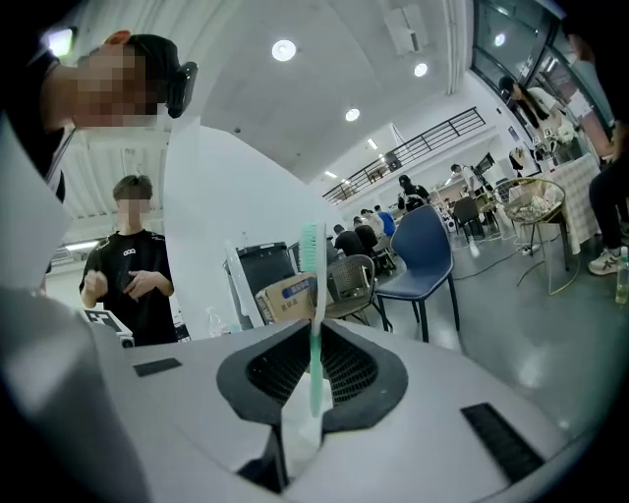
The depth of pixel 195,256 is 68.5 cm.
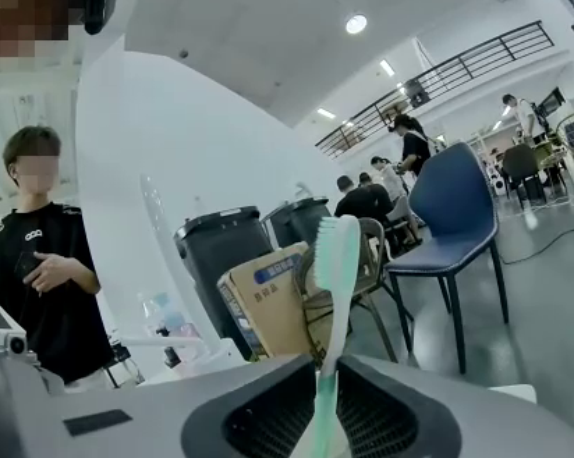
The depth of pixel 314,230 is 181.5 cm.
